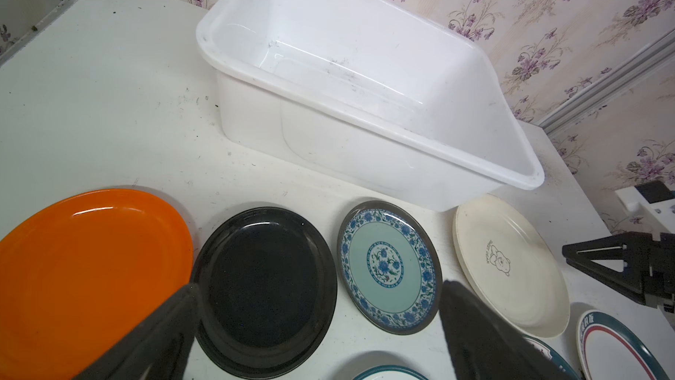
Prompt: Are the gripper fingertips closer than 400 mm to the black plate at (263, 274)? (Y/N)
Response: Y

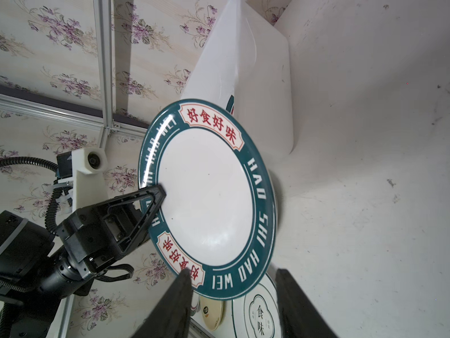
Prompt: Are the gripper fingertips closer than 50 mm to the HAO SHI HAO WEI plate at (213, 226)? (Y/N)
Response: N

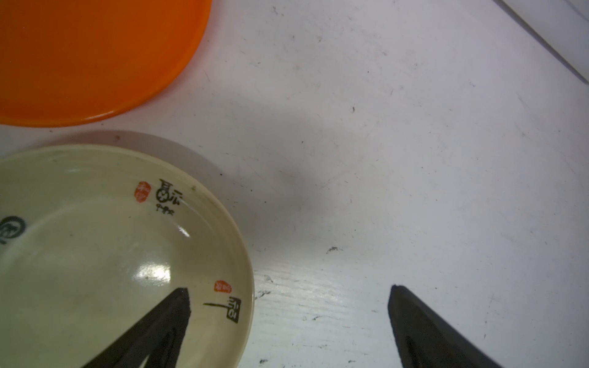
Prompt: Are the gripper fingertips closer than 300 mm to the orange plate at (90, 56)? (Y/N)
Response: Y

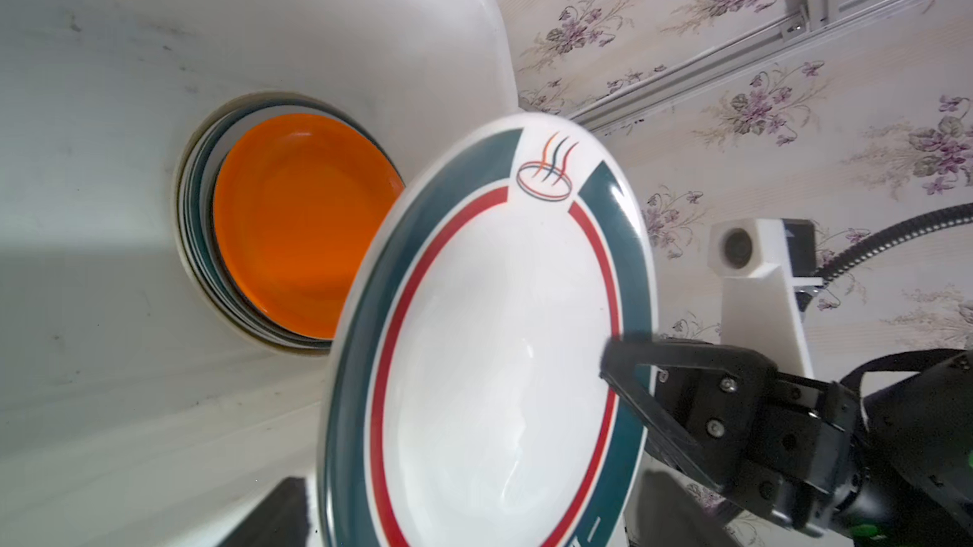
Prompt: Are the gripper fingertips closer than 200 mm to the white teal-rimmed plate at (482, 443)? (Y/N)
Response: Y

